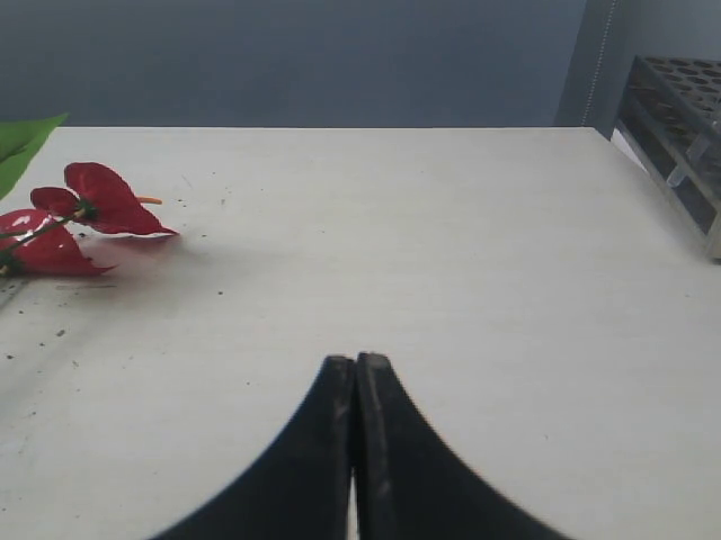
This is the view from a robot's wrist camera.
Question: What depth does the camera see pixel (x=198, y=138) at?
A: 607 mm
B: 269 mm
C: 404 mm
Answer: A

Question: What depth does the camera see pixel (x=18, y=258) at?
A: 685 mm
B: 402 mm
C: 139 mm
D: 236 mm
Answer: B

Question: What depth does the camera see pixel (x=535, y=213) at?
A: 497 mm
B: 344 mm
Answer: A

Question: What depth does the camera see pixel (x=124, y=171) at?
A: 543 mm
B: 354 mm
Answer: A

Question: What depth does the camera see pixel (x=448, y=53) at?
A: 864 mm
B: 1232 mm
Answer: A

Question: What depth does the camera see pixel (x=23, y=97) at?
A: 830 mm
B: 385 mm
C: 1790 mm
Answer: A

